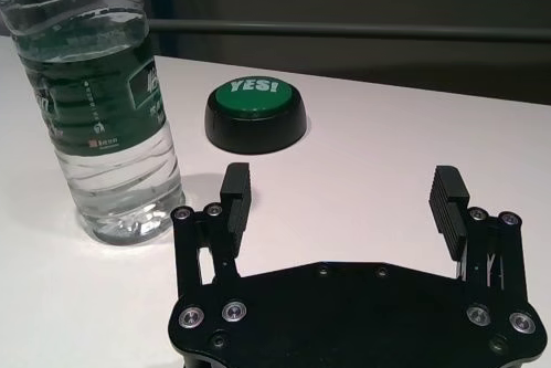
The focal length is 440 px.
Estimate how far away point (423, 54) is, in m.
0.920
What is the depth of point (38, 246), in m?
0.266
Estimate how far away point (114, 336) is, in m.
0.215
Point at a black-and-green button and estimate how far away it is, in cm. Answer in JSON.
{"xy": [255, 113], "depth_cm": 34.1}
